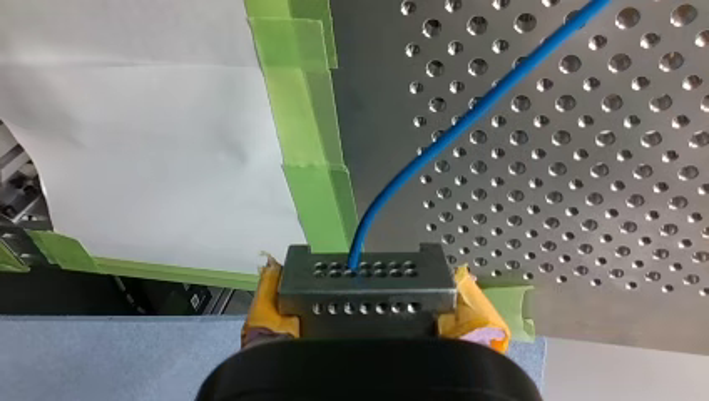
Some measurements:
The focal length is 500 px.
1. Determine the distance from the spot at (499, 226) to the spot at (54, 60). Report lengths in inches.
12.1 inches
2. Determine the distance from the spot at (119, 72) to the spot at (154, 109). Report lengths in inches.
1.1 inches
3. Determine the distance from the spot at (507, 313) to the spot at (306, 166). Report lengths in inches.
6.6 inches
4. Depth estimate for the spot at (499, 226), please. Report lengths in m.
0.308 metres
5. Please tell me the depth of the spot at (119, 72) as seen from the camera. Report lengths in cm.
31.5 centimetres
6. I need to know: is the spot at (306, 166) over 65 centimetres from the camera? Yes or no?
No
